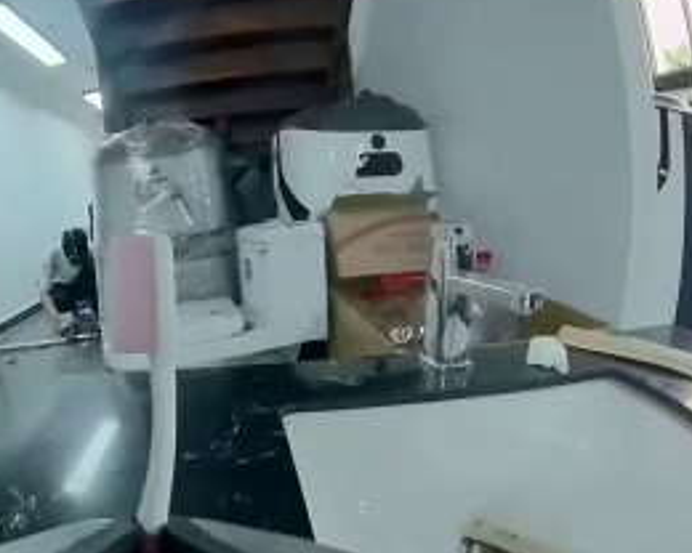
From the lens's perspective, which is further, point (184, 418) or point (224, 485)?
point (184, 418)

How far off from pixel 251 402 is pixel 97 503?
212mm

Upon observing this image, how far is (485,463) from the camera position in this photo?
373mm

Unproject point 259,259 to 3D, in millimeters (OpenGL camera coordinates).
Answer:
(-243, 53, -1178)

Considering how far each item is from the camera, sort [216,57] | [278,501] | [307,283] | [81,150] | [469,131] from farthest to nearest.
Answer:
[81,150] > [216,57] > [469,131] > [307,283] > [278,501]

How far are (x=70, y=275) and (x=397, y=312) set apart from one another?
2169 millimetres

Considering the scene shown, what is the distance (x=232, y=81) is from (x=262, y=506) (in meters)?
2.432

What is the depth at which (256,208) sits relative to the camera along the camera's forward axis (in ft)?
7.153

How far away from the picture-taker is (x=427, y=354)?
55.8 centimetres

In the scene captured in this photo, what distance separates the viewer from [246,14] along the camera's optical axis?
1.893 metres

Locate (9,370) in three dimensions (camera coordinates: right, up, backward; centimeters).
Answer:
(-188.6, -52.4, -170.8)

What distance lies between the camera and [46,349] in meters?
2.076

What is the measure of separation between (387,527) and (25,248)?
3.789 m

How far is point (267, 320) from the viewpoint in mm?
1188

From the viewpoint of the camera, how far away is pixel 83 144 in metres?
4.320

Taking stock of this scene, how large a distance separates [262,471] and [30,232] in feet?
12.527

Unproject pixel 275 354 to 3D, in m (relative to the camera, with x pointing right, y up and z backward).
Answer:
(-0.229, -0.266, -1.373)

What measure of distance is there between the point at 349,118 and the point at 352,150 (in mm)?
119

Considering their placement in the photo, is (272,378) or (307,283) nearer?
(272,378)

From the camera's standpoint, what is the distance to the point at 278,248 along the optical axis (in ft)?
3.705

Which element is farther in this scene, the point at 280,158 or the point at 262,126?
the point at 262,126

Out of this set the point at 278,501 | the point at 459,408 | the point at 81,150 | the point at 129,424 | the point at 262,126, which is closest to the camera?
the point at 278,501

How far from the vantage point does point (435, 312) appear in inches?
21.42
